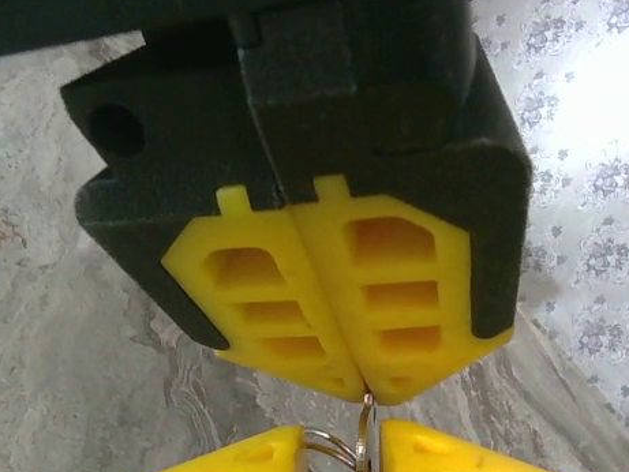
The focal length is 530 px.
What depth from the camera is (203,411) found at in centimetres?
25.7

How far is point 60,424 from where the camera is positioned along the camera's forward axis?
8.47 inches

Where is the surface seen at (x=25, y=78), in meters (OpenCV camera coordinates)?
(-0.196, -0.107, 0.371)

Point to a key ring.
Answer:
(366,457)

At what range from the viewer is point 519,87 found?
0.597m

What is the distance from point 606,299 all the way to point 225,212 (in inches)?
22.36

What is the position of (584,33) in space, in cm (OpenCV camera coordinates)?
(28.7, -21.6, 55.4)

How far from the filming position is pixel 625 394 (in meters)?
0.516

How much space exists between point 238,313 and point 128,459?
0.588 feet

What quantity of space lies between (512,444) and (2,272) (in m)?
0.346

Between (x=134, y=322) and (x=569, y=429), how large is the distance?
1.227 ft

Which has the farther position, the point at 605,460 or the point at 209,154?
the point at 605,460

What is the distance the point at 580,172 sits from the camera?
551mm

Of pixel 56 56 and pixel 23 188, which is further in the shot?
pixel 56 56

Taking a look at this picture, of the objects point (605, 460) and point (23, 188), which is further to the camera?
point (605, 460)

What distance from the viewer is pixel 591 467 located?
418 mm

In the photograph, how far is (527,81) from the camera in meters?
0.591

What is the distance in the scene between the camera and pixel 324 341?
0.077 m
